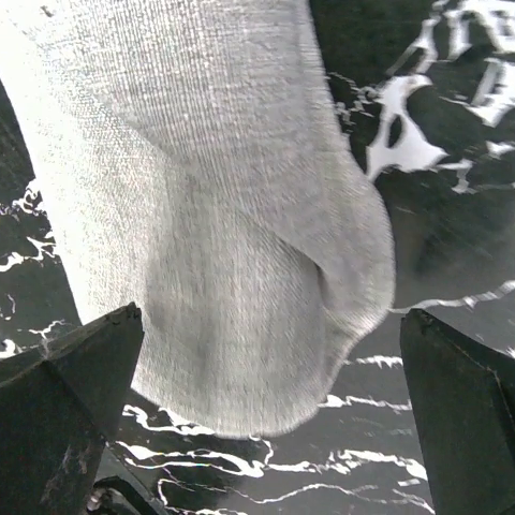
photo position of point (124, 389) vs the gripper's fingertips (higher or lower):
Lower.
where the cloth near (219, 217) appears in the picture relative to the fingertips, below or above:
Above.
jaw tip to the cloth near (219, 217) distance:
1.6 in.
